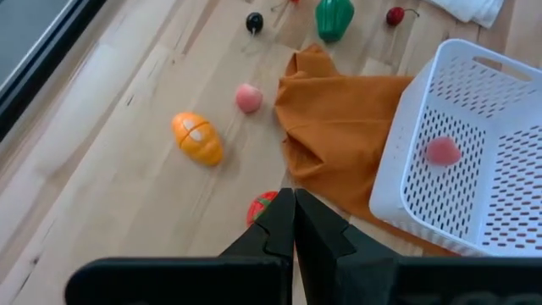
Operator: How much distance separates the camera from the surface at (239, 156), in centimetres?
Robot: about 32.4 centimetres
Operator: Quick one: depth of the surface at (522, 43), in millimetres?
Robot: about 391 millimetres
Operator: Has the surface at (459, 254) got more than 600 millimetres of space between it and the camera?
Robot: no
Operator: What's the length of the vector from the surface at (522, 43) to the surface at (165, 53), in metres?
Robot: about 0.502 metres
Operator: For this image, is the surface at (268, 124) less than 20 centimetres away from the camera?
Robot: no
